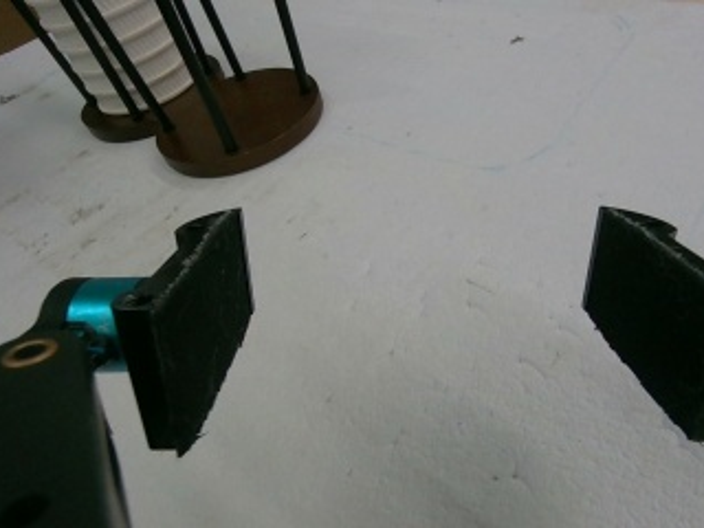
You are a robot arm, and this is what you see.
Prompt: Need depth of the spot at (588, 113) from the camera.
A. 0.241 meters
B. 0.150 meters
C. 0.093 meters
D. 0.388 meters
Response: A. 0.241 meters

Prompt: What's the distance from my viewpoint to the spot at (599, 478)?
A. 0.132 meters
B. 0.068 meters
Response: A. 0.132 meters

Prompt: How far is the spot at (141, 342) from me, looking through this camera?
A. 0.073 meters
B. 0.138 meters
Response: A. 0.073 meters

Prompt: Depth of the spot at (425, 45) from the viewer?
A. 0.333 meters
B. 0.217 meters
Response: A. 0.333 meters

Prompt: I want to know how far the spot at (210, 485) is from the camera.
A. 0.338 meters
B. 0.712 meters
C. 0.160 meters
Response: C. 0.160 meters

